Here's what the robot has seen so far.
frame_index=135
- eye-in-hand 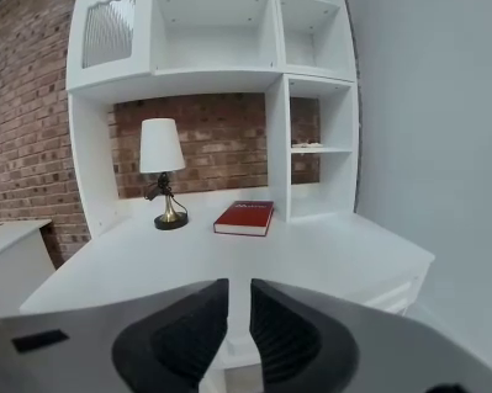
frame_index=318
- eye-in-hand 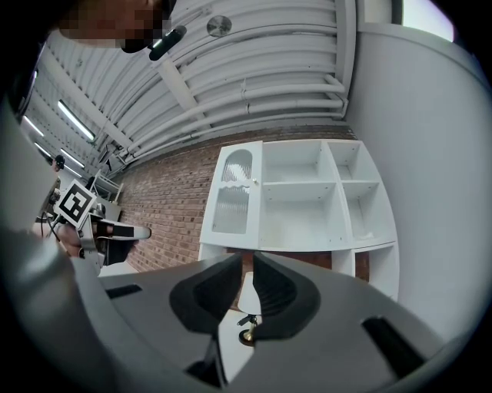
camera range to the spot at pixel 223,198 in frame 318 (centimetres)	62
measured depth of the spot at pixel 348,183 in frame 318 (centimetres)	49
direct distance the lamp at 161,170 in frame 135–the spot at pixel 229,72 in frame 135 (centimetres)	38
